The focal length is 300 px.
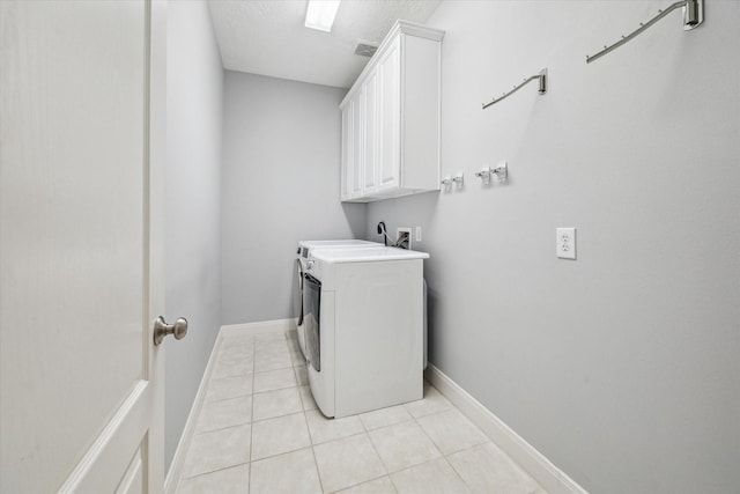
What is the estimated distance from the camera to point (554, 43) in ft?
4.25

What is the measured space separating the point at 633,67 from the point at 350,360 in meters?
1.83

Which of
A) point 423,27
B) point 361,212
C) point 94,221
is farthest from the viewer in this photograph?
point 361,212

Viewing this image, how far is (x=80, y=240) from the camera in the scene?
0.40 m

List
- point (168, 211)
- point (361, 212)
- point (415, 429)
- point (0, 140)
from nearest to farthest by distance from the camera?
point (0, 140) < point (168, 211) < point (415, 429) < point (361, 212)

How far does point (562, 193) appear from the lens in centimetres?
126

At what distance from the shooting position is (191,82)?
1664 millimetres

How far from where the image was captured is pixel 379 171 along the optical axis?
2404 mm

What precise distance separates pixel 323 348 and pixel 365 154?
5.63 feet

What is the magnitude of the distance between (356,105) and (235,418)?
2.73 m

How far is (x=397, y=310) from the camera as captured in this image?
1.95 m

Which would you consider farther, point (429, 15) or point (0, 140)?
point (429, 15)

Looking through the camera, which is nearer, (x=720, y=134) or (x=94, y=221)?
(x=94, y=221)

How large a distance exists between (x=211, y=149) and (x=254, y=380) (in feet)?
5.88

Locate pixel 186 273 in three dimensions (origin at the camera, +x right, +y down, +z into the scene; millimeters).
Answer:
(-938, 136, 1546)

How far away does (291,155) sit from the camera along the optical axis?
3.35m

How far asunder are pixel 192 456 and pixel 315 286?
3.41 feet

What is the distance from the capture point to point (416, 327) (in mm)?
1995

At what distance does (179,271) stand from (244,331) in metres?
1.99

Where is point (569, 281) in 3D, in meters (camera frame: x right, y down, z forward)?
(0.82, 0.14, 1.25)

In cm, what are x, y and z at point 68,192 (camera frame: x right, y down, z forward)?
(-37, -7, 37)

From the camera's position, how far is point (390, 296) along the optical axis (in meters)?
1.93

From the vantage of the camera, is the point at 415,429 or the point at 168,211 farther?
the point at 415,429
